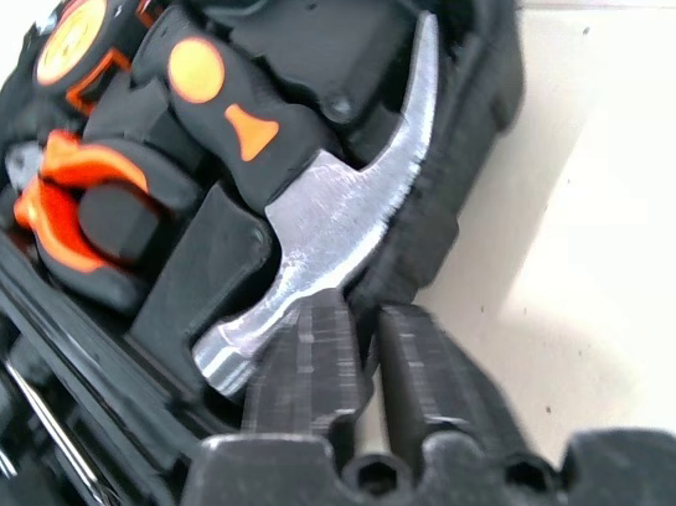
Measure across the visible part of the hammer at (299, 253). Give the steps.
Actual span: about 8.4 cm
Endpoints: (202, 374), (437, 85)
Span in pixels = sqrt((437 - 202)^2 + (374 - 85)^2) = 372 px
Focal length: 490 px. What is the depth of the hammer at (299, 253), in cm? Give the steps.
Distance = focal length * actual span / span in pixels = 490 * 8.4 / 372 = 11.1 cm
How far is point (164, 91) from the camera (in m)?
0.162
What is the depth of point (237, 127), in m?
0.135
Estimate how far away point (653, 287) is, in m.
0.101
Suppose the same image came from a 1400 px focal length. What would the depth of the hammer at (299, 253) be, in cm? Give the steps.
Distance = focal length * actual span / span in pixels = 1400 * 8.4 / 372 = 31.6 cm
